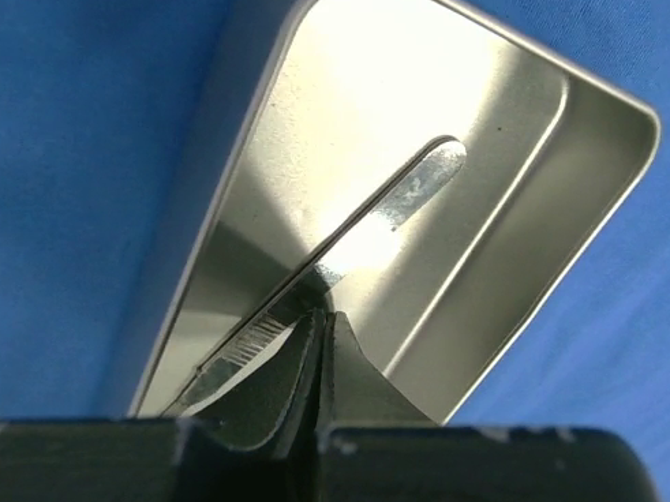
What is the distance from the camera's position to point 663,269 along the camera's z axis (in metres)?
0.190

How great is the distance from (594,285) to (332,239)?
10.3cm

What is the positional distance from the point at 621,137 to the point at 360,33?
62mm

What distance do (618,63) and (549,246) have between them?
47 millimetres

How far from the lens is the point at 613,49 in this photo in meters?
0.125

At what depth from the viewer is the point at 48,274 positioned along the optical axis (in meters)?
0.115

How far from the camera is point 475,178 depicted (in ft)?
0.445

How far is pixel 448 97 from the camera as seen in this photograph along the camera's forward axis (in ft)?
0.387

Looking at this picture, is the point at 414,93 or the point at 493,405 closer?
the point at 414,93

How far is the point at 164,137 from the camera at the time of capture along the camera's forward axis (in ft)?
0.344

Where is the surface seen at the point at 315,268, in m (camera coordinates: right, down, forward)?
(-0.005, 0.004, 0.136)

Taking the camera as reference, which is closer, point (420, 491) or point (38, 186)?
point (420, 491)

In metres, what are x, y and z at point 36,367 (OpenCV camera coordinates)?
(-0.071, 0.028, 0.129)

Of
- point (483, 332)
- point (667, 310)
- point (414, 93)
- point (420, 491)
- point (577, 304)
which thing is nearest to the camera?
point (420, 491)

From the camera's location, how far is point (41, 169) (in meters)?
0.101

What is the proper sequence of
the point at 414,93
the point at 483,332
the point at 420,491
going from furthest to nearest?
the point at 483,332, the point at 414,93, the point at 420,491

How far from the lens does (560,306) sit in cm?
18.3

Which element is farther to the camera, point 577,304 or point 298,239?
point 577,304

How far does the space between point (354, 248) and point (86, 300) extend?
6.4cm

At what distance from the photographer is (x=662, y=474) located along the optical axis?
347mm

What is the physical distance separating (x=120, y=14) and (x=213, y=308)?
2.80 inches

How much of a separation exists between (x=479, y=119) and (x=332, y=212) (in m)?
0.041

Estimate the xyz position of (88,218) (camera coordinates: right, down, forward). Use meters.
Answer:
(-0.050, -0.007, 0.110)
